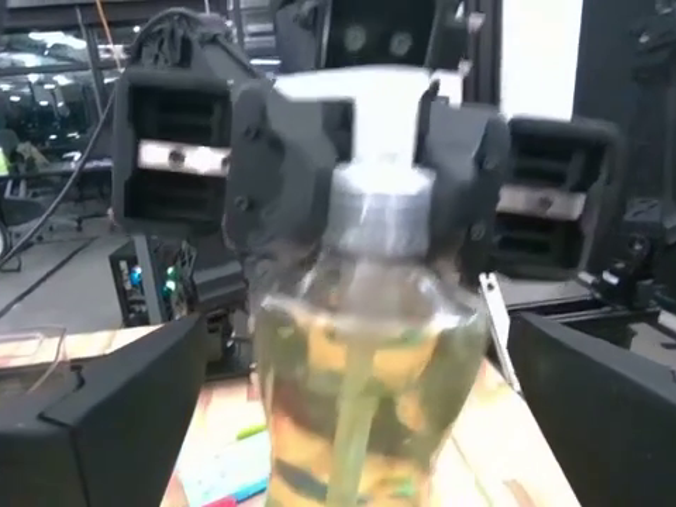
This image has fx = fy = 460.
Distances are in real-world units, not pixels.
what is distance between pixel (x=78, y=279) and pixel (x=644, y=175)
3.73 metres
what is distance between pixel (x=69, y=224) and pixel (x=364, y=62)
5.03 metres
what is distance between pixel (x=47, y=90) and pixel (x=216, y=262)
4.38 metres
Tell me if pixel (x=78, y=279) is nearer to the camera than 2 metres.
nope
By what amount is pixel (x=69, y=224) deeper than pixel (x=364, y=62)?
4.24 metres
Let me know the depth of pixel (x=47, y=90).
3.91 metres
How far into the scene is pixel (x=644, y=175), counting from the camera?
0.61 metres
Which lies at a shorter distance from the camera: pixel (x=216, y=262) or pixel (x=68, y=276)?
pixel (x=216, y=262)
